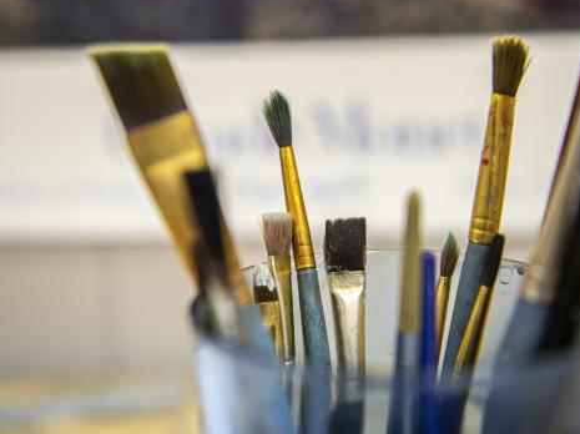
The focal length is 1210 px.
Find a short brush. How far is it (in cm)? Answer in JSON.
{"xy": [281, 271], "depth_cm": 32.1}
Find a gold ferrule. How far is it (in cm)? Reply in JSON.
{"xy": [167, 175], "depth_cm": 28.4}
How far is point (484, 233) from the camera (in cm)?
31.5
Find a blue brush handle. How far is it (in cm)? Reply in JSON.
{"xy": [463, 306], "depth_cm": 31.6}
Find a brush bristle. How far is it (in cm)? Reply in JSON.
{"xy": [139, 82], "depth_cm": 28.5}
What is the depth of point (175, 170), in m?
0.285
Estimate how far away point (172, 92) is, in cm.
29.0
